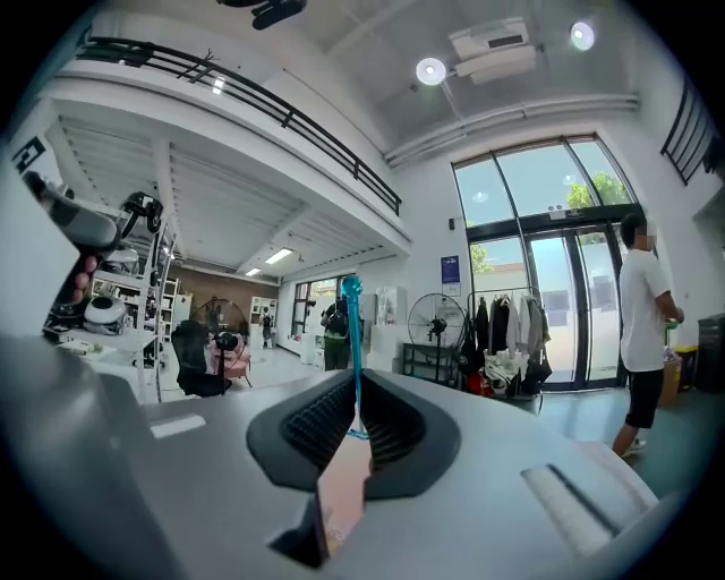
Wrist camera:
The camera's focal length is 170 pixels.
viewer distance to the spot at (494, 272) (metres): 2.331
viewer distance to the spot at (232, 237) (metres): 3.079
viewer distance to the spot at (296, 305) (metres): 5.731
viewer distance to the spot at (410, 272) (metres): 3.084
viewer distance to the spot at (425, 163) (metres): 3.231
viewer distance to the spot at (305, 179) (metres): 1.532
